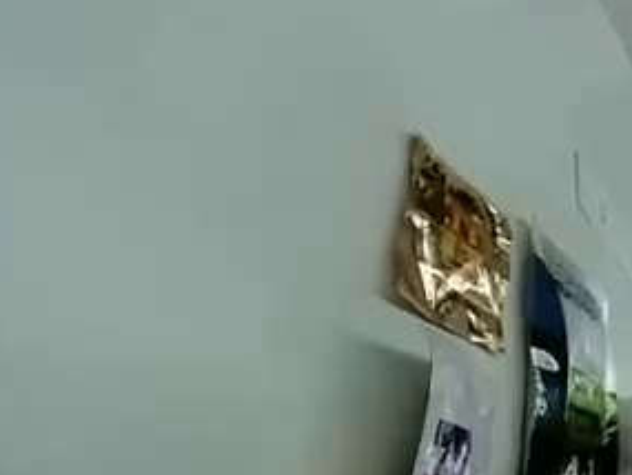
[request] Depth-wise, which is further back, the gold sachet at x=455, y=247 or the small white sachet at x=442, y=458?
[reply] The gold sachet, by depth.
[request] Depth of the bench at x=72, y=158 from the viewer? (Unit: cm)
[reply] Somewhere near 8.8 cm.
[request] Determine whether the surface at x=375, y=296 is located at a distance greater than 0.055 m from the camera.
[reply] Yes
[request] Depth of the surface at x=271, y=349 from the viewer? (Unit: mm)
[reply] I'd estimate 107 mm.
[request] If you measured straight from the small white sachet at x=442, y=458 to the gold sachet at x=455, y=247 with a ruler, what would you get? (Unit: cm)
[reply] About 7.2 cm.
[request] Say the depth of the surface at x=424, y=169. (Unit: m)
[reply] Approximately 0.160 m.
